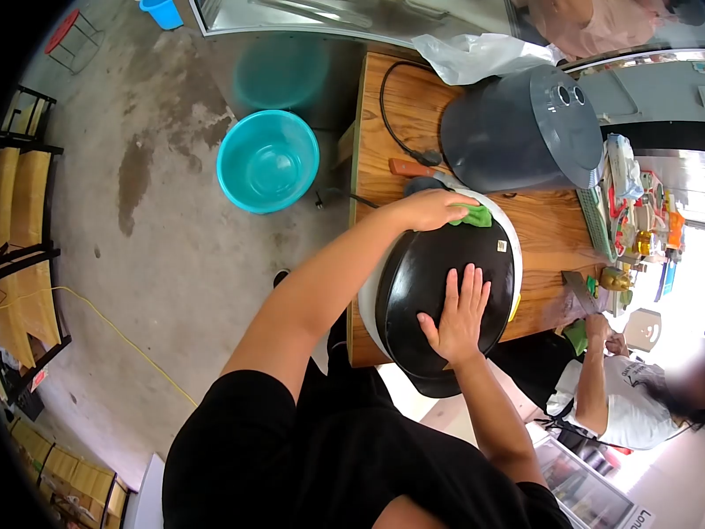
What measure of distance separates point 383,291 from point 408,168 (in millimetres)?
245

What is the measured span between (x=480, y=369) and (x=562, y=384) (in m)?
0.518

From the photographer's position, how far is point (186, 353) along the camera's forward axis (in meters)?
1.297

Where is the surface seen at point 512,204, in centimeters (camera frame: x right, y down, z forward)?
(40.1, -15.6, 59.0)

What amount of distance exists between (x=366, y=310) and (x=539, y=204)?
1.879ft

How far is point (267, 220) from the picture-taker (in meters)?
1.135

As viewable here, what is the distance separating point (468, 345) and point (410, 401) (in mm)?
838

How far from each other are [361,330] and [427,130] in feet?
1.466

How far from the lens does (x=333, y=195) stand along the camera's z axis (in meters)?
1.180

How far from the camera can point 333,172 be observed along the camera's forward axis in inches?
45.95

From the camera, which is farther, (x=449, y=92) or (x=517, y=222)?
(x=517, y=222)

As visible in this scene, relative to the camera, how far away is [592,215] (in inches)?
24.40

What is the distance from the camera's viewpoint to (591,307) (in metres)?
0.626

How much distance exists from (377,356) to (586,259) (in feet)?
2.756

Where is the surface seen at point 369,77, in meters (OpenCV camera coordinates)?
(0.021, -0.386, 0.461)

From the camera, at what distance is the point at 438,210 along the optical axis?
0.354 metres

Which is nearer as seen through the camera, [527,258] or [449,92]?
[449,92]

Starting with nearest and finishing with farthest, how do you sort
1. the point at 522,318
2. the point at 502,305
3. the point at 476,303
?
the point at 476,303, the point at 502,305, the point at 522,318

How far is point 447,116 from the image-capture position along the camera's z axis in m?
0.486

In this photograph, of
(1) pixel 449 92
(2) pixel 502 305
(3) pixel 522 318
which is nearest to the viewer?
(1) pixel 449 92

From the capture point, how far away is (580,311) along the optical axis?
757 millimetres

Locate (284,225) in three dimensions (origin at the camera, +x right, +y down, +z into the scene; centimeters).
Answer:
(-30.6, -17.4, 118.0)
